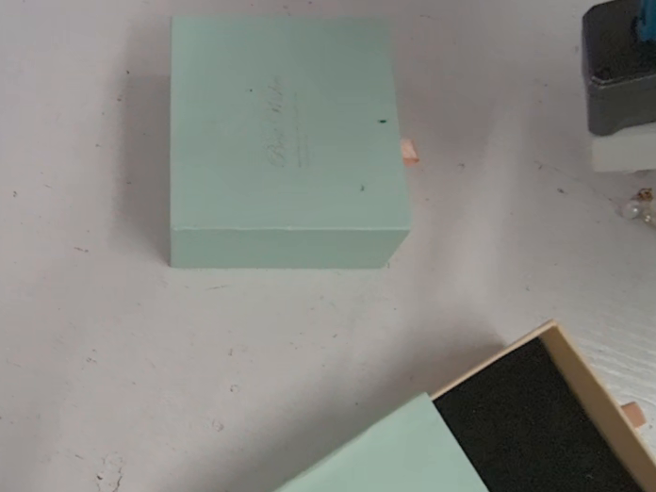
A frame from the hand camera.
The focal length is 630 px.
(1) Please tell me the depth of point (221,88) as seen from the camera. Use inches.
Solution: About 10.2 in.
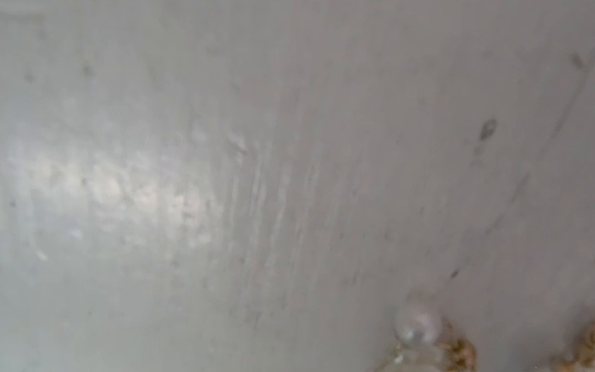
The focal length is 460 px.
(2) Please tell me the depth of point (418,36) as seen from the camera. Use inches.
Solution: About 2.4 in.
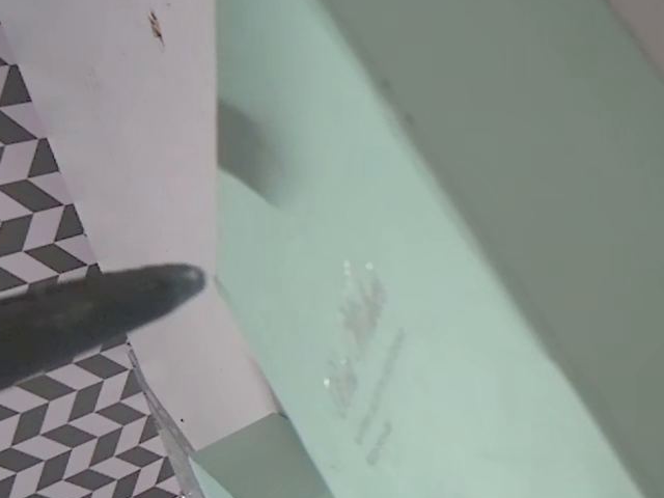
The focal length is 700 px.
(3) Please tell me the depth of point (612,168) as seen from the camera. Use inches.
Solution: About 2.8 in.
